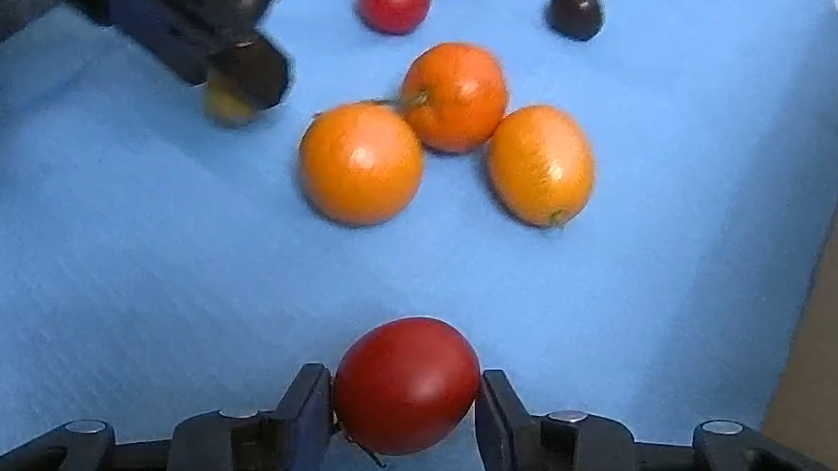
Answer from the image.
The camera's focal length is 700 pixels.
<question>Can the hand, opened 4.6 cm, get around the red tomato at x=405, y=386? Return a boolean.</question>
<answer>True</answer>
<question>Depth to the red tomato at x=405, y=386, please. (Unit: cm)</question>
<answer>13.0 cm</answer>
